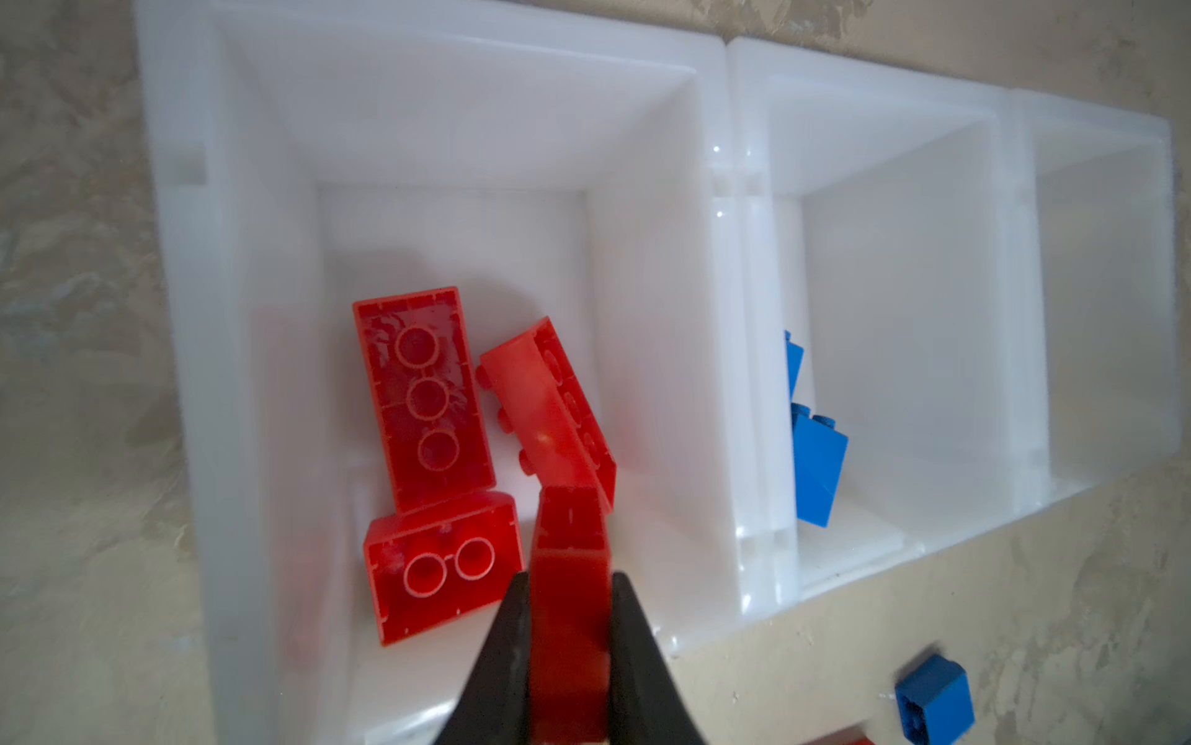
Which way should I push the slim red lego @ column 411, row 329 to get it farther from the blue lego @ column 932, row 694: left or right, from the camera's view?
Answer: left
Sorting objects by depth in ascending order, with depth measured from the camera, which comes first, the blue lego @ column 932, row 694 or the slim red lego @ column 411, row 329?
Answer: the slim red lego
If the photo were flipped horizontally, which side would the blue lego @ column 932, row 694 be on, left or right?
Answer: left
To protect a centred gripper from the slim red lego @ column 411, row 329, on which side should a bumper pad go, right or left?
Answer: left
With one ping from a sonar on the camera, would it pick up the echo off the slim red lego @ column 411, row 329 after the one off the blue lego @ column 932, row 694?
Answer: no
